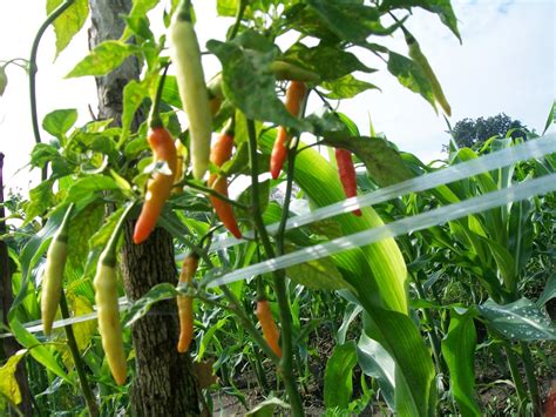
<question>Compared to 1.6 cm, is the chili plant leaf seen at (x=252, y=79) wider? (Y/N)</question>
<answer>Y</answer>
<question>Edge to edge, how wide is the green leaf seen at (x=377, y=255) in centimetres? Reply in plain English.</question>
<answer>The real-world width of the green leaf seen at (x=377, y=255) is close to 6.2 cm.</answer>
<question>I need the length of the curved chili pepper seen at (x=112, y=305). (in centimetres) Reply in plain English.</question>
<answer>Judging from the image, the curved chili pepper seen at (x=112, y=305) is about 11.2 cm long.</answer>
<question>What is the length of the red chili pepper seen at (x=156, y=183) at its widest or tallest, whichever is longer in centimetres? Reply in plain English.</question>
<answer>End to end, the red chili pepper seen at (x=156, y=183) spans about 7.0 cm.</answer>
<question>How far are the red chili pepper seen at (x=156, y=183) and the green leaf seen at (x=377, y=255) from each other in centimetres? Reply in plain English.</question>
<answer>Going straight from the red chili pepper seen at (x=156, y=183) to the green leaf seen at (x=377, y=255) covers 48.1 cm.</answer>
<question>Width across the red chili pepper seen at (x=156, y=183), please. (in centimetres) Reply in plain English.</question>
<answer>Side to side, the width of the red chili pepper seen at (x=156, y=183) is about 1.6 cm.</answer>
<question>For the green leaf seen at (x=377, y=255) and the curved chili pepper seen at (x=112, y=305), whose distance to the camera is larger? Reply in plain English.</question>
<answer>Of the pair the green leaf seen at (x=377, y=255) and the curved chili pepper seen at (x=112, y=305), the one farther out is the green leaf.</answer>
